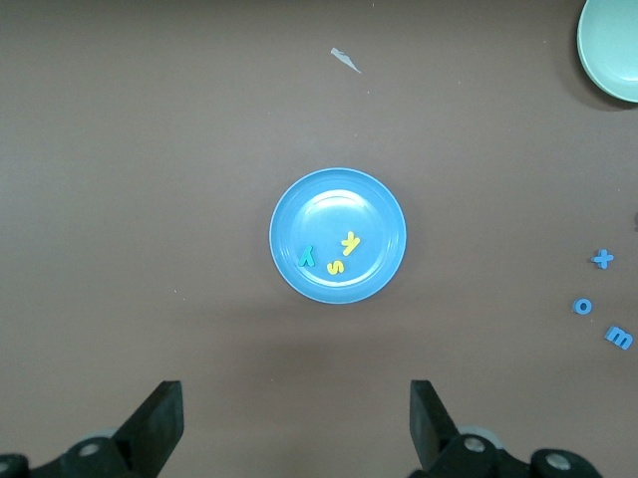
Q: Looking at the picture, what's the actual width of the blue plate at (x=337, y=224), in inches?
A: about 7.7 inches
